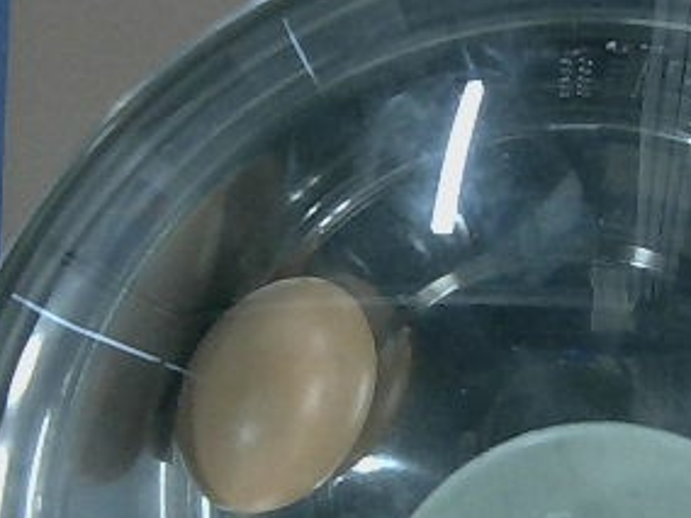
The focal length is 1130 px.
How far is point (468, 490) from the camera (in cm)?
16.4
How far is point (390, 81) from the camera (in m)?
0.215
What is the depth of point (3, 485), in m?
0.206
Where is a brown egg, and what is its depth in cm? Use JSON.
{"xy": [278, 385], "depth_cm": 25.8}
